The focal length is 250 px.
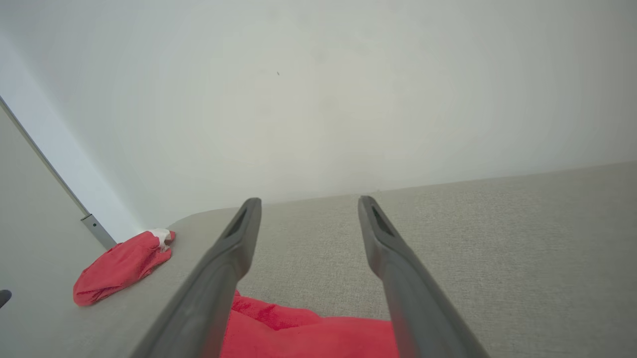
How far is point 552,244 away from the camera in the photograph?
0.725ft

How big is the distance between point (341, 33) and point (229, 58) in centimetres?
27.8

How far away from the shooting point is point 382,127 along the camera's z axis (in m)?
0.532

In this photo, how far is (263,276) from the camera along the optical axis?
1.005 ft

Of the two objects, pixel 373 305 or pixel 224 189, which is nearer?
pixel 373 305

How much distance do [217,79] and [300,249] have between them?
1.647 ft

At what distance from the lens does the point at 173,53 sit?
24.48 inches

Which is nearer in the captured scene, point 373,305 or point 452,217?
point 373,305

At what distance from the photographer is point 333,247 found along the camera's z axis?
31.2 centimetres

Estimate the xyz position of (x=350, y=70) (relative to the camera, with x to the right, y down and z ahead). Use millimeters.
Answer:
(67, -221, 501)

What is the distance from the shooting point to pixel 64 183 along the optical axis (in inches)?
35.57

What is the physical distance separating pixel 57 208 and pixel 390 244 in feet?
4.219

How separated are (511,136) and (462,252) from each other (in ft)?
1.131

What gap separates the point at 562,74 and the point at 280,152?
0.582m

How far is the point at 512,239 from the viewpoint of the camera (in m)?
0.240

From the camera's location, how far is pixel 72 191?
0.923 metres

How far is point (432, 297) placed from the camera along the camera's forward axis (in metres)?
0.062

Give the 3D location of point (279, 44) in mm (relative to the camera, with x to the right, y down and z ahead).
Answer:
(-82, -289, 524)

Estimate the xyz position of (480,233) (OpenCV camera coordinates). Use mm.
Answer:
(176, 60, 260)

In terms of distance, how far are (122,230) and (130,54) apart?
78.3 centimetres

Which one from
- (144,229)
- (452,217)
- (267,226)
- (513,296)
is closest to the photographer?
(513,296)

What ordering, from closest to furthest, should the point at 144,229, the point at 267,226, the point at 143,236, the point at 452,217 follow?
the point at 452,217 → the point at 267,226 → the point at 143,236 → the point at 144,229

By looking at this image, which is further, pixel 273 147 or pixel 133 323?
pixel 273 147
